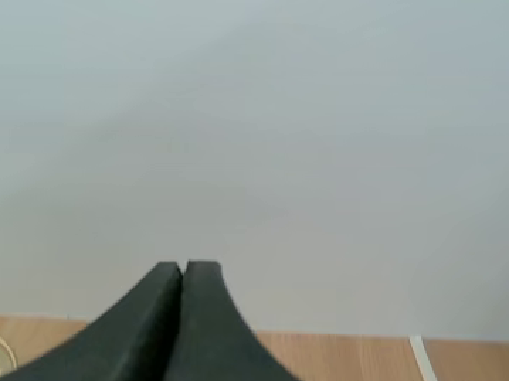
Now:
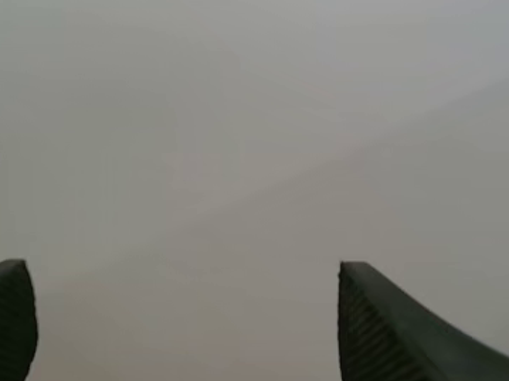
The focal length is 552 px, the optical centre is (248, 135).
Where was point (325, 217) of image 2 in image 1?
[352, 10]
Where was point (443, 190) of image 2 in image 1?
out of view
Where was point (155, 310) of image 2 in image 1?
[193, 146]
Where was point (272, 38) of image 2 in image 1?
out of view
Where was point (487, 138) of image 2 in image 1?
out of view
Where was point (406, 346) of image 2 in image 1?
on the gripper
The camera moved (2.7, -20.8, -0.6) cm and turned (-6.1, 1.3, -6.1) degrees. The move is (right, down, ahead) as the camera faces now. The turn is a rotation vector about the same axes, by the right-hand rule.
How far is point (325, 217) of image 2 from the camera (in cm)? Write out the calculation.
Match in image 1: (352, 10)
Lens distortion: small
Without the rotation = (352, 10) rotated by (6.1, -1.3, 6.1) degrees = (358, -41)
Shift in y = -41 - 217 = -258 px
Pixels from centre = -41 - 135 = -176 px
Depth = (focal length × move down - pixels from centre × move ahead) / shift = (552 × (-20.8) - (-176) × (-0.6)) / (-258) = (-11481.6 - 105.6) / (-258) = -11587.2 / (-258) = 44.9 cm
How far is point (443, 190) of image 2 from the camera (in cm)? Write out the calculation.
Match in image 1: out of view, so can't triangulate
Depth by eye ≈ 43.2 cm
